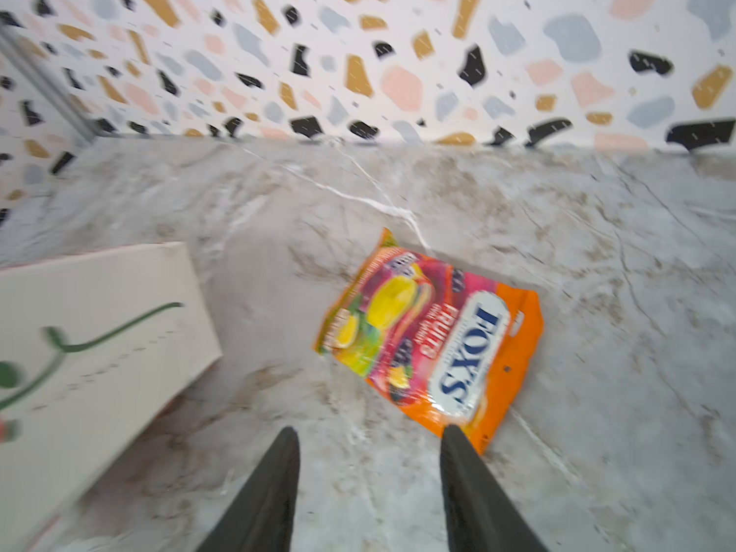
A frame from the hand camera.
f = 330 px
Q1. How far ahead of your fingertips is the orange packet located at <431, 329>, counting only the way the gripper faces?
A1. Roughly 14.7 cm

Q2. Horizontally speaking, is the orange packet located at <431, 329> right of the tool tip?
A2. Yes

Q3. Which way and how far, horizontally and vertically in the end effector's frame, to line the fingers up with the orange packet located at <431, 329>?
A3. 5.1 cm right, 7.9 cm down

